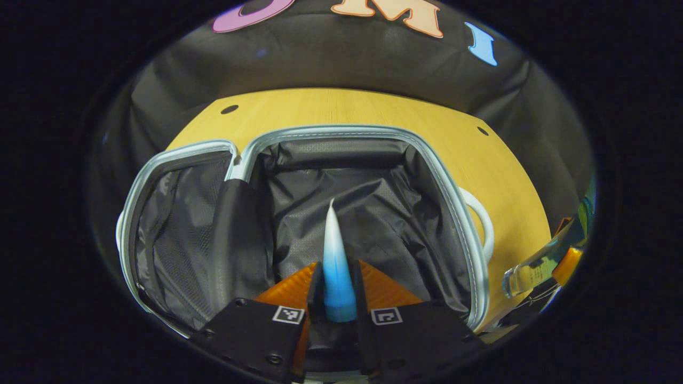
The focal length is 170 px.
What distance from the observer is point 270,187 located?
207mm

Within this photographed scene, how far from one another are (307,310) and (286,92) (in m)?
0.57

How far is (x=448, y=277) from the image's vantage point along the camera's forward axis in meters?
0.14

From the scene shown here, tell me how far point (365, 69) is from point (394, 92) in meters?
0.14

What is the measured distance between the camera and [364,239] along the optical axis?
0.627 ft

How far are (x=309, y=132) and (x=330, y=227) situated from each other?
13.0 centimetres

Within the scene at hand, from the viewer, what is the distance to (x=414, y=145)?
0.21 meters

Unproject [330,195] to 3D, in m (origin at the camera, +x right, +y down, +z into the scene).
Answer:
(-0.013, 0.001, 0.217)

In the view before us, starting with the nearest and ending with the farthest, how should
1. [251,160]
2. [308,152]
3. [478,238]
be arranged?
[478,238] < [251,160] < [308,152]

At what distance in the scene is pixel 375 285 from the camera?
9.7cm

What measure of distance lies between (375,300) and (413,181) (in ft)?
0.61

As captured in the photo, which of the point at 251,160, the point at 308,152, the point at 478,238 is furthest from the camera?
the point at 308,152

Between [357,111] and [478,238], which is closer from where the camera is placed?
[478,238]

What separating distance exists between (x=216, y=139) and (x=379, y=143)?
22.4cm

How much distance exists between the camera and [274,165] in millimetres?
210

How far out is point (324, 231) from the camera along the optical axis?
0.624 feet

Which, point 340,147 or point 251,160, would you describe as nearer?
point 251,160

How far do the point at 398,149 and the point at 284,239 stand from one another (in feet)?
0.64

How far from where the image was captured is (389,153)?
221 millimetres

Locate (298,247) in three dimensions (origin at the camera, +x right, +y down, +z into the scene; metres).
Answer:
(-0.046, 0.066, 0.175)

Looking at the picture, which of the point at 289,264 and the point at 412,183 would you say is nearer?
the point at 289,264

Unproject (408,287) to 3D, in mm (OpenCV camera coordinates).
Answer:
(77, 120, 156)

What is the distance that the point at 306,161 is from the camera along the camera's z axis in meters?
0.22
